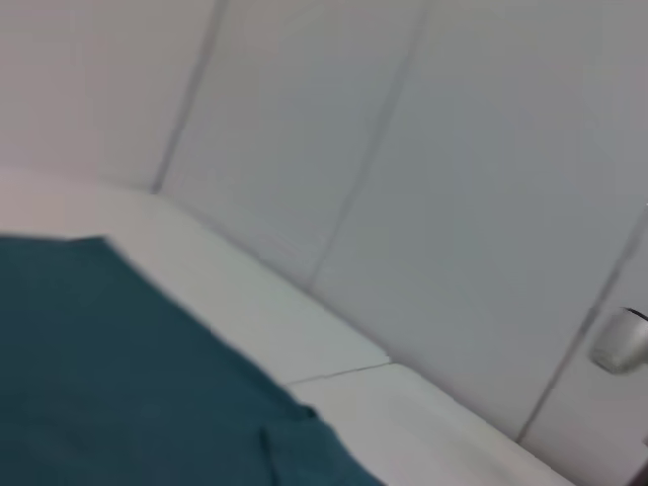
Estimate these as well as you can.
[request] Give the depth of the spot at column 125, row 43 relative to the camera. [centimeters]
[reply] 100.9cm
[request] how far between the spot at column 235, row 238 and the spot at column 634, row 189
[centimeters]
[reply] 63.3cm
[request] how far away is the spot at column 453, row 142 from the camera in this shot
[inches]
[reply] 34.7in
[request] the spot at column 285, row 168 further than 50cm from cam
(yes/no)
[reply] yes
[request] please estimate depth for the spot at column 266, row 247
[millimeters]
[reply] 1060mm
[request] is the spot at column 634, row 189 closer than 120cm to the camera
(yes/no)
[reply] yes
